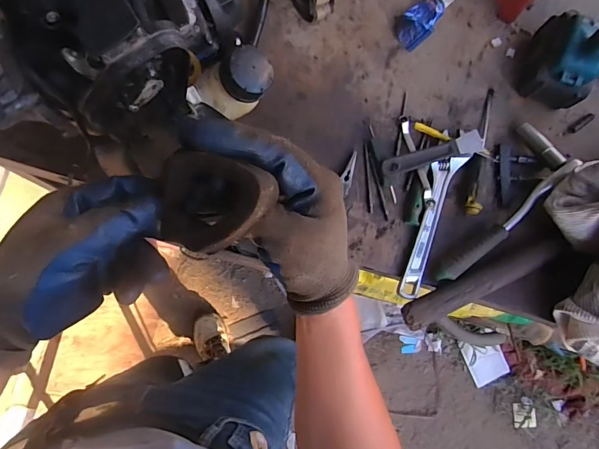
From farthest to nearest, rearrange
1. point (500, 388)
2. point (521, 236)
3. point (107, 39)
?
point (500, 388), point (521, 236), point (107, 39)

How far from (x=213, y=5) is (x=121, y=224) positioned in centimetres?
22.2

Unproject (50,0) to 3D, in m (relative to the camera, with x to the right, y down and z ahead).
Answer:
(-0.159, -0.142, 0.240)

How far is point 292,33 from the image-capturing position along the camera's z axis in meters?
0.57

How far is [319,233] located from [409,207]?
1.044 feet

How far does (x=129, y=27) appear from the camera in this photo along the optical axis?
0.22 m

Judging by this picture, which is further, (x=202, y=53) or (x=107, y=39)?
(x=202, y=53)

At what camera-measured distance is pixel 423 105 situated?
1.898ft

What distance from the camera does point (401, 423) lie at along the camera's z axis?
54.31 inches

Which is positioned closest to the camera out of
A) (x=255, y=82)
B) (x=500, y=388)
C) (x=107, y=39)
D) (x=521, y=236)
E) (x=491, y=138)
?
(x=107, y=39)

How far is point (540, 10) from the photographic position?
635 mm

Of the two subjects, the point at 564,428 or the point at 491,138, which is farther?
the point at 564,428

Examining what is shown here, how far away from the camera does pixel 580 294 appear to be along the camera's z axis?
0.50 meters

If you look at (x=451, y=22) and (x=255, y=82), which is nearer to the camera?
(x=255, y=82)

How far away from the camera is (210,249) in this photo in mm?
243

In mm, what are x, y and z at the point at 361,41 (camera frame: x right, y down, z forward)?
(89, -268, 581)

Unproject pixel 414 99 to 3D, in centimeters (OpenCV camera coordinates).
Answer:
(16.5, -18.1, 57.9)

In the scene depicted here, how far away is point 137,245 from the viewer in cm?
28.8

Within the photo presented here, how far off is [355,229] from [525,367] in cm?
115.3

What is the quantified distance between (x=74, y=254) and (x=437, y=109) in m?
0.52

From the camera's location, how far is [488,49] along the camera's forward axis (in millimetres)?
611

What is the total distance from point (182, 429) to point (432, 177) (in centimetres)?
45.5

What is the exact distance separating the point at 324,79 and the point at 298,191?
0.37m
